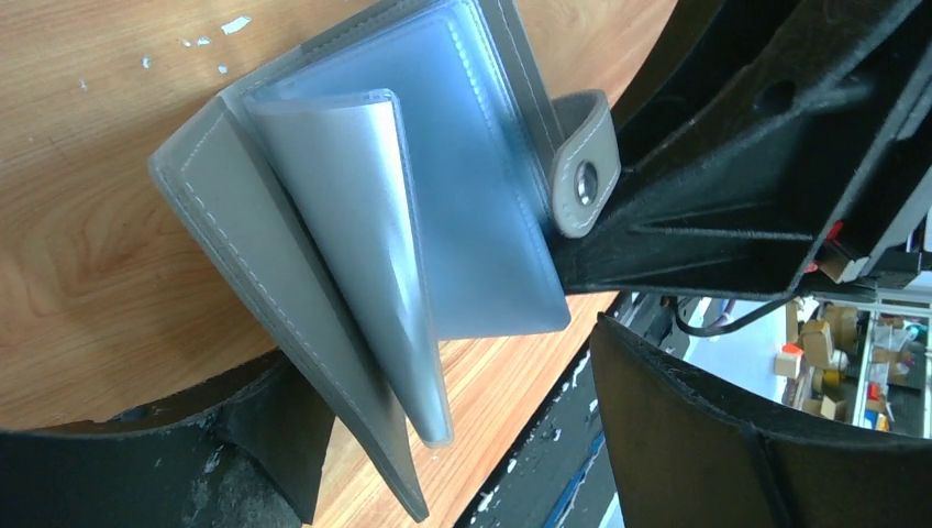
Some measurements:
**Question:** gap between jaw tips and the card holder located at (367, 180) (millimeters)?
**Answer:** Looks like 67 millimeters.

